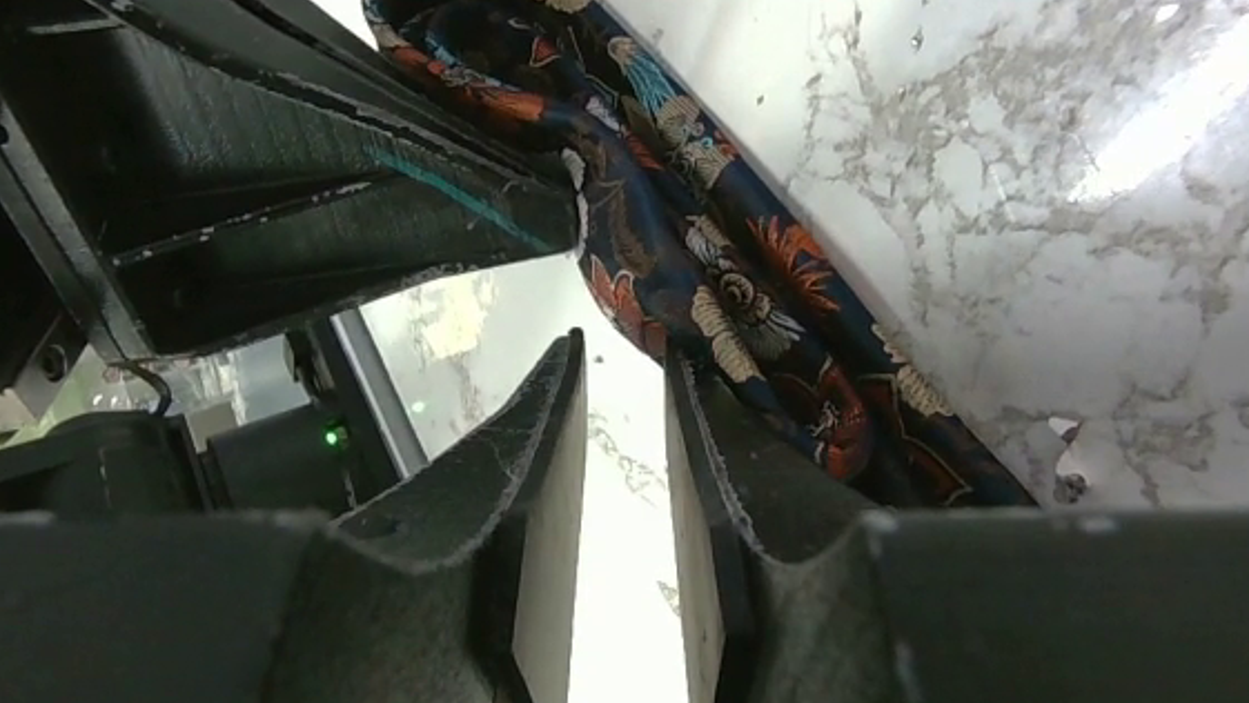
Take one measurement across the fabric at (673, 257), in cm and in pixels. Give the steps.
True span ≈ 3.5 cm
Opposite edges: (606, 315), (763, 180)
Span in the image = √((763 - 606)² + (315 - 180)²) = 207 px
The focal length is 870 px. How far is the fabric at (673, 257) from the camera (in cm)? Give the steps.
Depth = focal length × true span / span in the image = 870 × 3.5 / 207 = 14.7 cm
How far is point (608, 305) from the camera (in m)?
0.148
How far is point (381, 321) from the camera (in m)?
0.360
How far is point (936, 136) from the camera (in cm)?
11.1
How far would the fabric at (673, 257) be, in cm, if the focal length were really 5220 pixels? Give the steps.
Depth = focal length × true span / span in the image = 5220 × 3.5 / 207 = 88.3 cm
